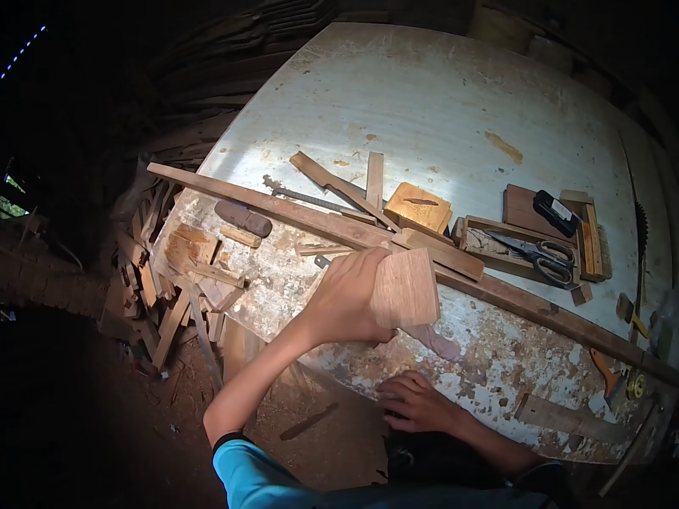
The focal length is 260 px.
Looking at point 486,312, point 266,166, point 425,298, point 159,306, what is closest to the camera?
point 425,298

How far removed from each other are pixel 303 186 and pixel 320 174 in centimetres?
4.6

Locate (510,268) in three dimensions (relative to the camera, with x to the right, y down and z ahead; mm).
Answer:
(293, 21, 379)

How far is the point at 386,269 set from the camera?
31.7 cm

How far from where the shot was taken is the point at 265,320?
1.613 ft

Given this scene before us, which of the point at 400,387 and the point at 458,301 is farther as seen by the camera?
the point at 458,301

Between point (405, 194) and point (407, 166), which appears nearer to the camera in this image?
point (405, 194)

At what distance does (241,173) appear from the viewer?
2.100 ft

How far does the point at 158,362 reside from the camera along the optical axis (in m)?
1.29

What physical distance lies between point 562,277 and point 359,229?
0.38 meters

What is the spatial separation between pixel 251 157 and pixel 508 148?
67.5 centimetres

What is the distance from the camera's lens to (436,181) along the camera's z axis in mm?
507

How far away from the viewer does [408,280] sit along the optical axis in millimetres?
302

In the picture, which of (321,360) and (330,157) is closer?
(321,360)

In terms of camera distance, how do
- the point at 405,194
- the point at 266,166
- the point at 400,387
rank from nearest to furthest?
the point at 400,387
the point at 405,194
the point at 266,166

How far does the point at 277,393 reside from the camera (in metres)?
1.21

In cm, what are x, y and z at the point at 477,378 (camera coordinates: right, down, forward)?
(24.1, 21.4, 37.0)

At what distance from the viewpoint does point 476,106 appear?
1.858 ft

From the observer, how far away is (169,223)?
0.63m

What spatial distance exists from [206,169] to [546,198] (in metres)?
0.88

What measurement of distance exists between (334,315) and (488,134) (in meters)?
0.58

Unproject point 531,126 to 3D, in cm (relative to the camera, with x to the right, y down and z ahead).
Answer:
(55.0, -37.2, 52.8)

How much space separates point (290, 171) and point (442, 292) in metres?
0.43
